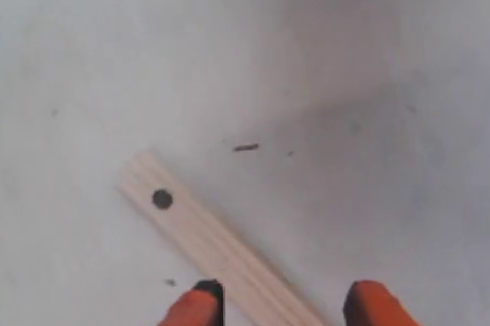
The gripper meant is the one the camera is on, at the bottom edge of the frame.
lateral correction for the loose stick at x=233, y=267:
Left
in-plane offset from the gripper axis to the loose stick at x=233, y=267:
Left 0.019 meters and down 0.022 meters
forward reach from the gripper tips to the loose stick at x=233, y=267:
0.061 meters
